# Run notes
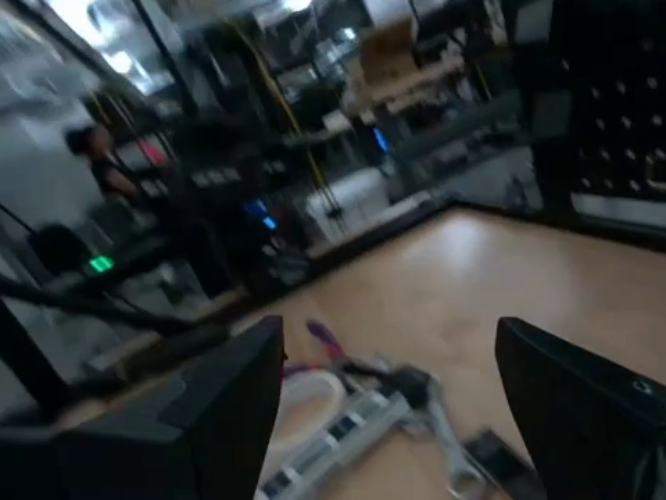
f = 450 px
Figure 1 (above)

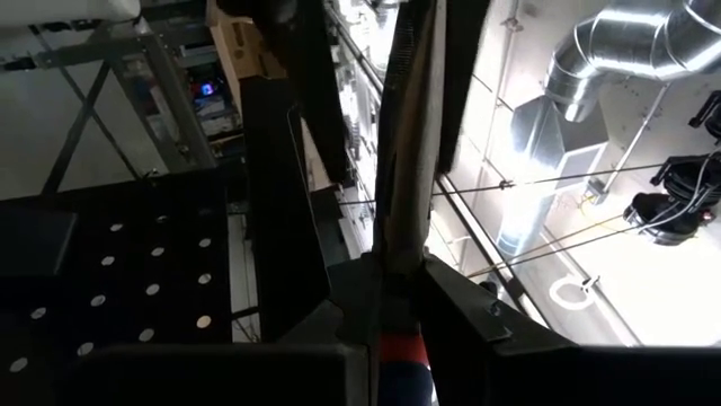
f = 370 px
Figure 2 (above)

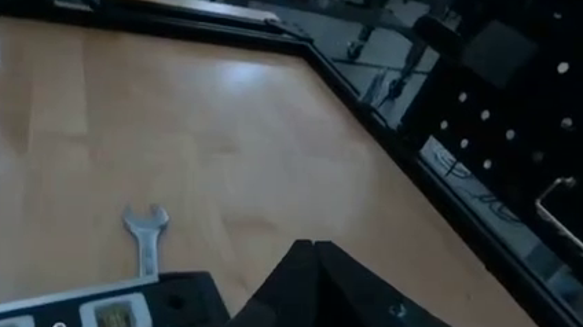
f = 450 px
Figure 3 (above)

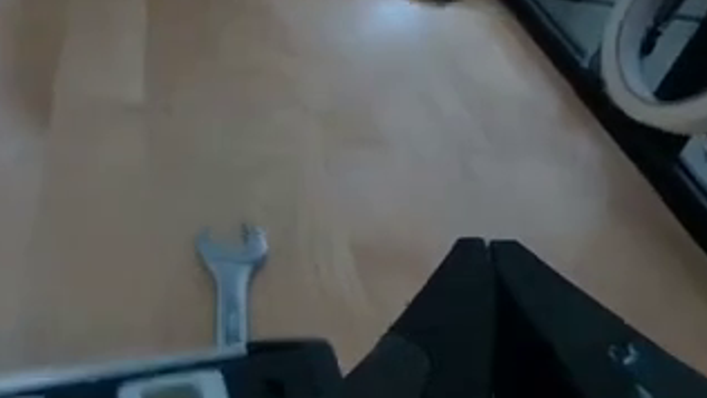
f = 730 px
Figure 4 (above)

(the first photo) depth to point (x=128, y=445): 1.8 inches.
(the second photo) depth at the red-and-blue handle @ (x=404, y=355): 3.6 inches.
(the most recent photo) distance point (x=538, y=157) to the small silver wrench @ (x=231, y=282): 8.7 inches.
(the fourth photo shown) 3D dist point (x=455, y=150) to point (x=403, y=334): 13.9 inches.
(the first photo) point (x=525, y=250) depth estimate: 21.0 inches.
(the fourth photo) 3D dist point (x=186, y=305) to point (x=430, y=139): 7.4 inches.
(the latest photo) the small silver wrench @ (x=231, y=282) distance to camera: 11.8 inches.
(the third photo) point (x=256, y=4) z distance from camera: 93.2 inches.
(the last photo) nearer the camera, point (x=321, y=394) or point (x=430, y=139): Point (x=321, y=394).
